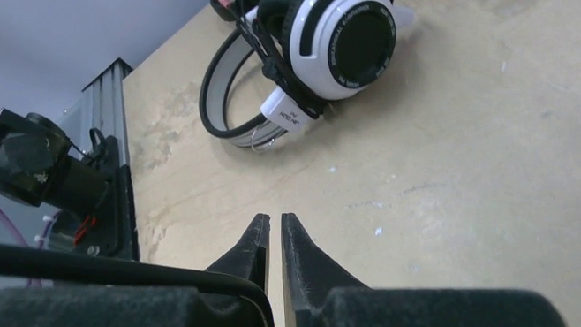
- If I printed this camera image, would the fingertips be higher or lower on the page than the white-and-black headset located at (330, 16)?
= lower
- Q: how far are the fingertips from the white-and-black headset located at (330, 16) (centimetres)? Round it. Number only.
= 19
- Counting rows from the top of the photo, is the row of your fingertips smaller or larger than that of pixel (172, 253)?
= smaller
